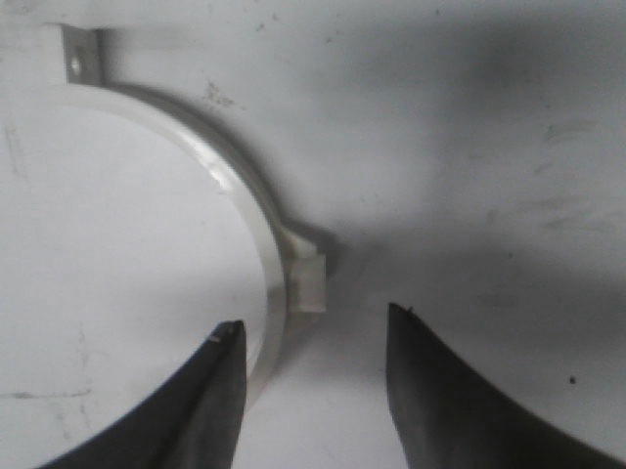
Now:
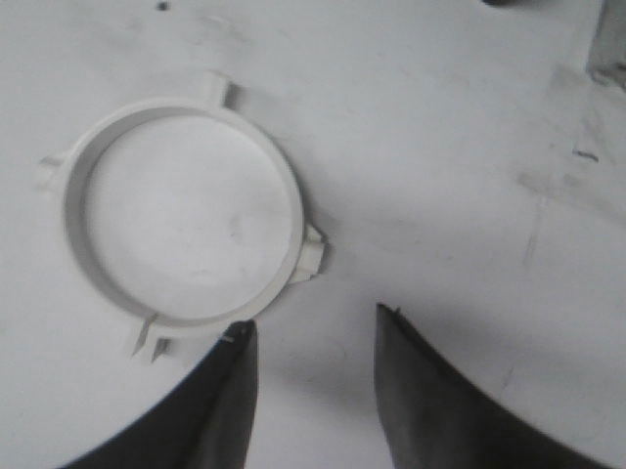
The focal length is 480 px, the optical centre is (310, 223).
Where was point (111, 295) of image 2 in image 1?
out of view
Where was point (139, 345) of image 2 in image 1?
out of view
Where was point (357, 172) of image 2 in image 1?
out of view
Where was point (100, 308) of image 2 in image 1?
out of view
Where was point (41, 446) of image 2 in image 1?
out of view
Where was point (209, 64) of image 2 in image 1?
out of view
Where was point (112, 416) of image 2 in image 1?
out of view
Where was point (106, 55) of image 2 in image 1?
out of view
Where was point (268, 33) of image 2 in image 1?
out of view
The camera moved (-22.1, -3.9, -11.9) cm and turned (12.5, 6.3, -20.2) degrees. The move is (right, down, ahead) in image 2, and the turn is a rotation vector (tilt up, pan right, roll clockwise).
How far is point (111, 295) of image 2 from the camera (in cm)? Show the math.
Match in image 1: out of view, so can't triangulate
Estimated depth ≈ 24.5 cm
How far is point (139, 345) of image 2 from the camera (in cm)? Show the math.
Match in image 1: out of view, so can't triangulate
Estimated depth ≈ 24.2 cm
